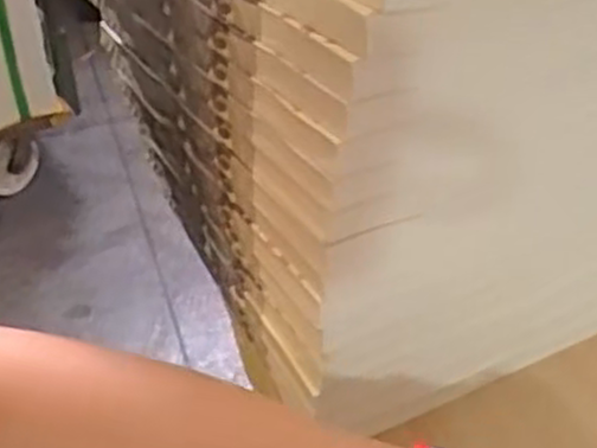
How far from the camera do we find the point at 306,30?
12.81 inches

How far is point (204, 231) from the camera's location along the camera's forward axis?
530mm

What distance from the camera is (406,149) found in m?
0.345

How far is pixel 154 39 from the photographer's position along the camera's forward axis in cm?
45.5

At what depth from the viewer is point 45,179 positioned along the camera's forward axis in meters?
2.118

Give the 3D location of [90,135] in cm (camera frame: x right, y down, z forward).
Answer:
(-49.5, -22.4, 224.0)

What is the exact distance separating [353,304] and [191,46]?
14.1 centimetres

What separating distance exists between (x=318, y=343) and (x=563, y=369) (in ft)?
0.566

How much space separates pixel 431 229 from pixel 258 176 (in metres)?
0.080

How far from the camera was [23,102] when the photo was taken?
181.5 cm

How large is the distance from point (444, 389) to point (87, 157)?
182.5 cm

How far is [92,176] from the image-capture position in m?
2.140

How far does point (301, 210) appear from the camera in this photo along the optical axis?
0.363 metres

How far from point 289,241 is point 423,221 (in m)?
0.059

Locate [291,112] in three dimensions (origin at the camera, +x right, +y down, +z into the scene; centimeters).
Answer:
(-0.1, -4.5, 34.9)

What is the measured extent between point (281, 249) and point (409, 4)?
0.145m

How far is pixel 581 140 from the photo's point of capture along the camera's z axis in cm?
40.8

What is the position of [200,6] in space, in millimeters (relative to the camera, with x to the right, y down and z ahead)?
(-42, -97, 391)
